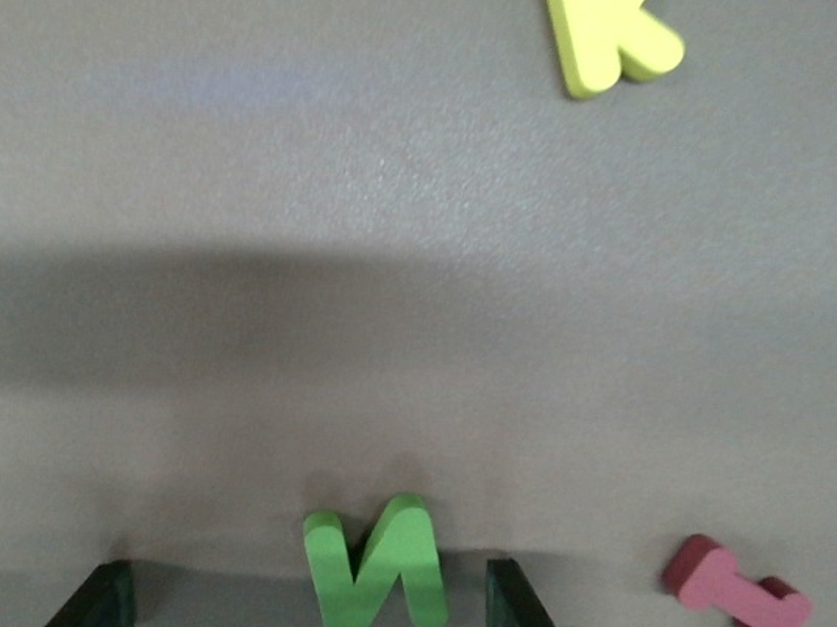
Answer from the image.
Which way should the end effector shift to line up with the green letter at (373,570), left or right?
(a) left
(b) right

(b) right

